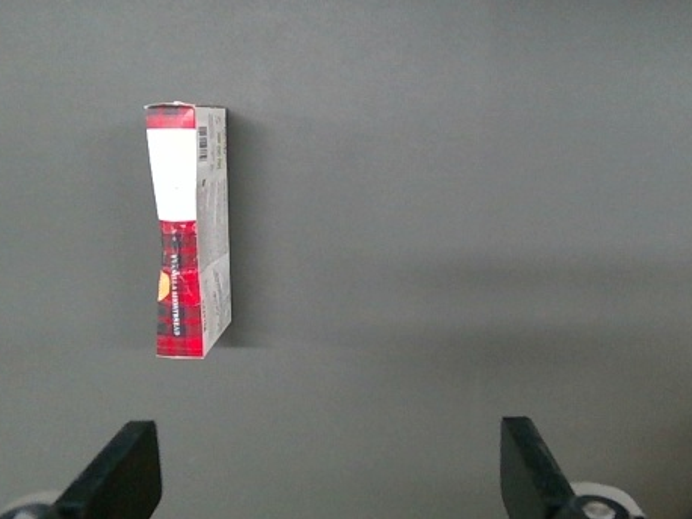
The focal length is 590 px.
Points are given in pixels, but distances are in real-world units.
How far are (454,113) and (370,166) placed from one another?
0.289ft

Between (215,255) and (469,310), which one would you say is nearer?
(215,255)

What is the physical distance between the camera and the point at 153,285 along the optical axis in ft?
1.896

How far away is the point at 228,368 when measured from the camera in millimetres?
583

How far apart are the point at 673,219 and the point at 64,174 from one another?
0.564m

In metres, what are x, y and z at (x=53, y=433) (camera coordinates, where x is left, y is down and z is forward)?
(0.294, 0.175, 0.606)

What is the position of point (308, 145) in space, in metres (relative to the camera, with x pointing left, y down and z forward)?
(0.033, -0.103, 0.528)

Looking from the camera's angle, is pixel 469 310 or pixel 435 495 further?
pixel 435 495

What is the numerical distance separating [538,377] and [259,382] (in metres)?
0.276

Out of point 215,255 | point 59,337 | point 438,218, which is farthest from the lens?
point 59,337

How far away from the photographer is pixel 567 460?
622 mm

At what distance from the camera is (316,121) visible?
52.2 centimetres

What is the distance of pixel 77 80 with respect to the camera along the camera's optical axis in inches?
20.47

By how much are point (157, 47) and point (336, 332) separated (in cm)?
30.6

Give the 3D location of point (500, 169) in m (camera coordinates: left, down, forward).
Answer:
(-0.142, -0.082, 0.527)

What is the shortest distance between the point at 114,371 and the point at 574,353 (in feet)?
1.484

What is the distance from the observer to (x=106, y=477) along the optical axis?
11.7 centimetres

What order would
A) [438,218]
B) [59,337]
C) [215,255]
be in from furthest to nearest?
[59,337]
[438,218]
[215,255]

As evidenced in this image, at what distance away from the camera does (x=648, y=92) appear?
0.505 m

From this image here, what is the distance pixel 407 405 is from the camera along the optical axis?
0.587 meters

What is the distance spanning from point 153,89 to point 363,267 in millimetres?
249

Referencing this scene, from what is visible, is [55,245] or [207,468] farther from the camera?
[207,468]

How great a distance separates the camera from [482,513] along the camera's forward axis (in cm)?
62.2
